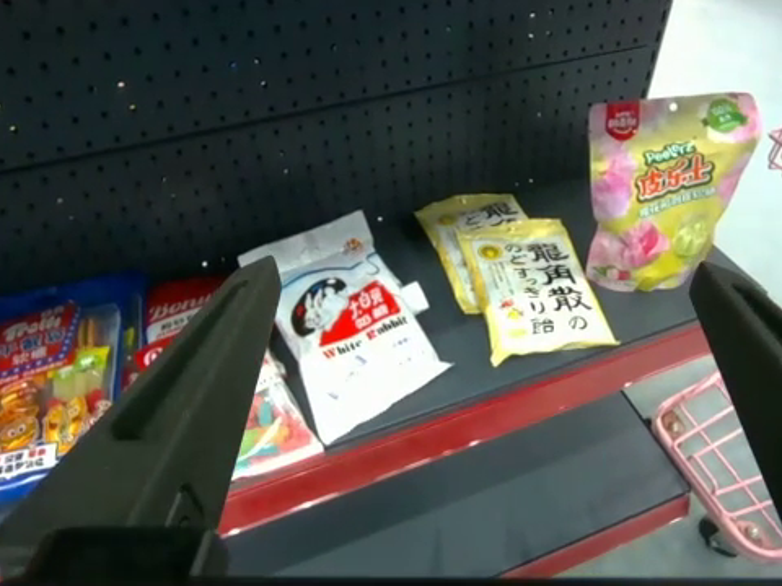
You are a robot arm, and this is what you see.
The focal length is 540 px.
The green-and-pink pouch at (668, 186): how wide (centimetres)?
15.2 centimetres

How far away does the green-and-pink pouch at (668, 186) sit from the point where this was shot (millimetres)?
528 millimetres

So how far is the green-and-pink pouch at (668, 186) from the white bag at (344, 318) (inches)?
13.6 inches

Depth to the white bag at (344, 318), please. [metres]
0.515 metres

